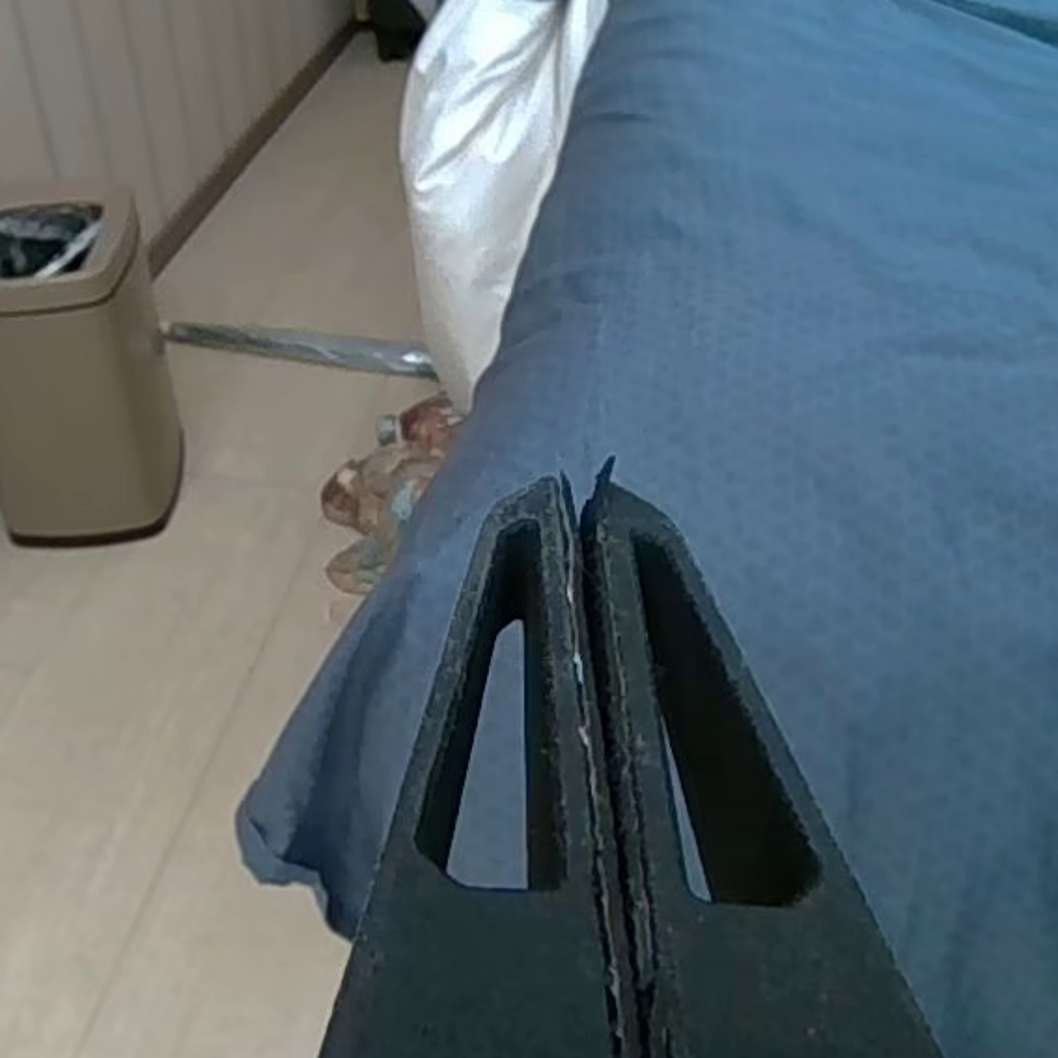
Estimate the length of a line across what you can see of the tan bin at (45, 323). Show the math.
Actual span ≈ 30.7 cm
Edge pixels: (19, 190), (90, 543)
Span in pixels = √((90 - 19)² + (543 - 190)²) = 360 px
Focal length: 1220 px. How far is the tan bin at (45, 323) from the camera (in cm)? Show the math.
Depth = focal length × actual span / span in pixels = 1220 × 30.7 / 360 = 104.0 cm
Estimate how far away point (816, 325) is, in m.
0.371
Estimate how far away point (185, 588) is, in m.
1.004
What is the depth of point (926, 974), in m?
0.325
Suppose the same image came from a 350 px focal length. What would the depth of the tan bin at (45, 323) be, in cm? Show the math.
Depth = focal length × actual span / span in pixels = 350 × 30.7 / 360 = 29.8 cm
